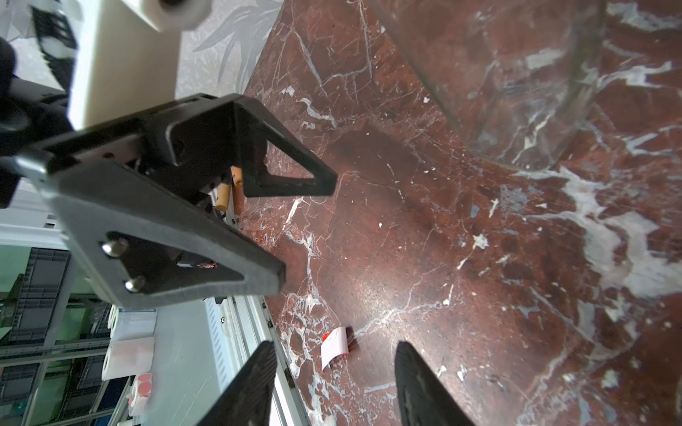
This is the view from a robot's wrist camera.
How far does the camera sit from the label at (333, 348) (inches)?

Approx. 8.9 inches.

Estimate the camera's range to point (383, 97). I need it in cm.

Approx. 25.7 centimeters.

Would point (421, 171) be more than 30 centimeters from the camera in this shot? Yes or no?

No.

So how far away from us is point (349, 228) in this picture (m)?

Approx. 0.250 meters.

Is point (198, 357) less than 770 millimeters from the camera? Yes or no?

Yes.

